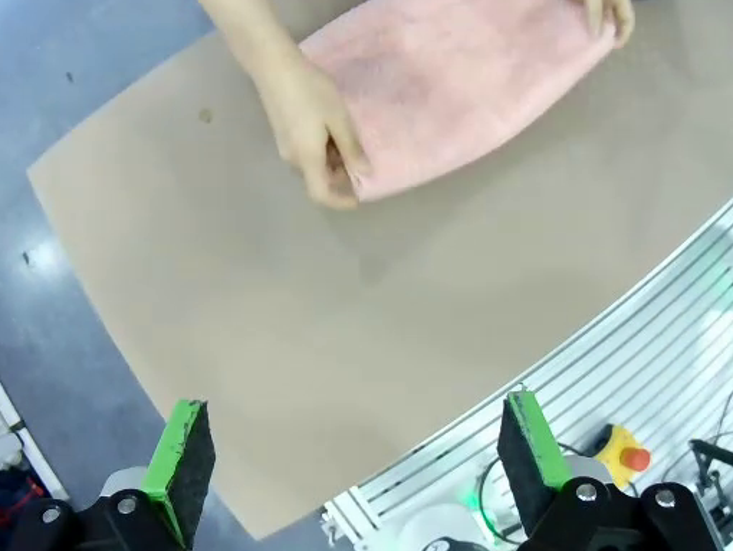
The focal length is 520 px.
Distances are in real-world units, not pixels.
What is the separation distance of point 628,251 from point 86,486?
169.8 cm

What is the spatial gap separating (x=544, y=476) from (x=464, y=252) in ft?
1.808

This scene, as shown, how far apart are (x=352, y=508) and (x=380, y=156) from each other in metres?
0.548

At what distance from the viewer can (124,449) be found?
4.863ft

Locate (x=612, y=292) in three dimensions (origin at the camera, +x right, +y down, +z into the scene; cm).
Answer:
(33.4, 2.4, 65.3)

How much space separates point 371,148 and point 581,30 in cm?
30.8

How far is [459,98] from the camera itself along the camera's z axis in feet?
1.929

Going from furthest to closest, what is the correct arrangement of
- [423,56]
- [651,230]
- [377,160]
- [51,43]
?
[51,43] → [651,230] → [423,56] → [377,160]

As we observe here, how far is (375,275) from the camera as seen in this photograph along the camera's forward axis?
63.7 centimetres

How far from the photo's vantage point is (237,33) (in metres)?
0.449

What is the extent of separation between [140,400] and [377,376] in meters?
1.143

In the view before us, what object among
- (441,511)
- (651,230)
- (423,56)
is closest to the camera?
(423,56)

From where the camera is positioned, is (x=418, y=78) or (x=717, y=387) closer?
(x=418, y=78)

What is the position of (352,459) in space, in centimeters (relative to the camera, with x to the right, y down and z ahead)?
(-1.7, 23.3, 63.3)

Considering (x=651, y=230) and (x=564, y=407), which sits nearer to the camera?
(x=651, y=230)

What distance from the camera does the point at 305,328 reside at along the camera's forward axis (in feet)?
2.073

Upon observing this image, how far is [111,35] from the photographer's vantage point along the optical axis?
4.896ft

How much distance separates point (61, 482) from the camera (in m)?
1.463

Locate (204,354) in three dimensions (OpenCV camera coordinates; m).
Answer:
(-0.201, 0.099, 0.625)

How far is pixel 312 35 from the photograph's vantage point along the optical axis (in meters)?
0.600

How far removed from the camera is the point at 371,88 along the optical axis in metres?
0.588

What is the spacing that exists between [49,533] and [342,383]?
55.5 centimetres

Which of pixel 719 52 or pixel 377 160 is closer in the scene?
pixel 377 160
